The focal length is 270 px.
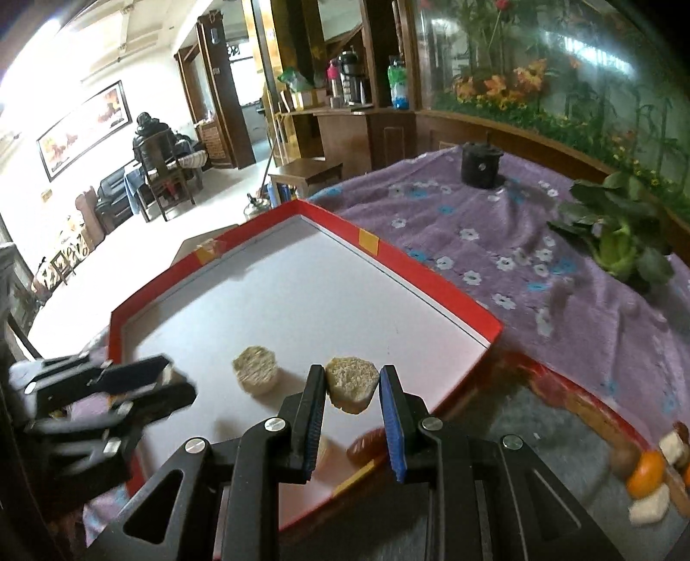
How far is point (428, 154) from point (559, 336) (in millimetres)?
408

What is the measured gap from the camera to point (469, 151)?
1.016 feet

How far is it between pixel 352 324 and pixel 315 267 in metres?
0.076

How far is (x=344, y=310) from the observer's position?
20.4cm

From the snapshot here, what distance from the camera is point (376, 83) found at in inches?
41.14

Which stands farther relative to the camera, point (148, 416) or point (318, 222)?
point (318, 222)

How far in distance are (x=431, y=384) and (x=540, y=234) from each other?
0.243 metres

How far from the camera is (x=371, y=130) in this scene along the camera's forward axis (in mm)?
1156

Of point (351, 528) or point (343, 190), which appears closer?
point (351, 528)

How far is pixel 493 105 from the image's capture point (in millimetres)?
783

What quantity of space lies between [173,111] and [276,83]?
3.250 metres

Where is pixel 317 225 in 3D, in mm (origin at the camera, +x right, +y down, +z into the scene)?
(-34, -91, 288)

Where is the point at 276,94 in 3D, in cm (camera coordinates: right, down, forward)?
(-52.0, -153.9, 142.3)

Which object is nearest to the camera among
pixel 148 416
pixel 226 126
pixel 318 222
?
pixel 148 416

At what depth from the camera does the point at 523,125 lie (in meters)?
0.746

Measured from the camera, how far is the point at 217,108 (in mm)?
2415

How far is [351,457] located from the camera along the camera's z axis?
0.413 ft
